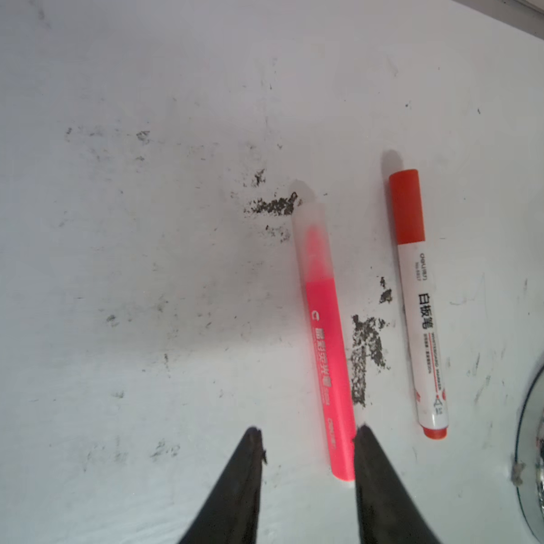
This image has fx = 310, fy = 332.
If the end effector wanted to touch the red cap near <406, 207>, how should it shift along each of its own axes? Answer in a sentence.
Answer:
For the jaws to reach the red cap near <406, 207>, they need to travel 2.2 inches right, 1.5 inches up and 4.1 inches forward.
Under 1 inch from my fingertips to the pink pen near <325, 338>? Answer yes or no.
Answer:
no
Side offset from my fingertips to the white pen near <422, 307>? Answer in a sentence.
Answer:
The side-to-side move that centers the gripper on the white pen near <422, 307> is 2.6 inches right.
How much more must the gripper move forward for its fingers to be level with the white pen near <422, 307>? Answer in a sentence.
Answer:
Depth-wise, along the approach, the white pen near <422, 307> lies in front of the fingers by 3.3 inches.
Calculate the gripper-frame translation, excluding approach, that aligns the gripper with the translucent cap near <311, 221>. Answer in a sentence.
Answer:
Aiming the tool tip at the translucent cap near <311, 221> without moving forward requires 0.1 inches right and 1.4 inches up.
Looking down the gripper's axis, how far ahead of the tips is the translucent cap near <311, 221>? Answer in a sentence.
Answer:
The fingertips would draw level with the translucent cap near <311, 221> after a forward move of 3.6 inches.
